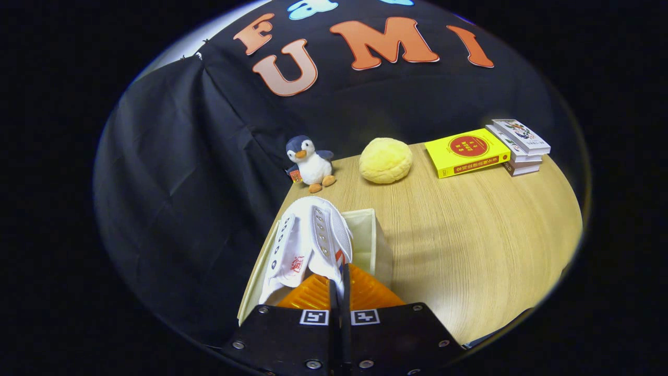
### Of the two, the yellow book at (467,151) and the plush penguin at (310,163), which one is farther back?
plush penguin

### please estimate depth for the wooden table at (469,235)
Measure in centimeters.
28.0

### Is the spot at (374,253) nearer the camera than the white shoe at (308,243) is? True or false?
false

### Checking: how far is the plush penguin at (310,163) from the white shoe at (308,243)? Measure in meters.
0.469

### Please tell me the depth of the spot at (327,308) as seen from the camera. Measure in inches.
3.1

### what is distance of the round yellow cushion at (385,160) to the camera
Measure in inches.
17.3

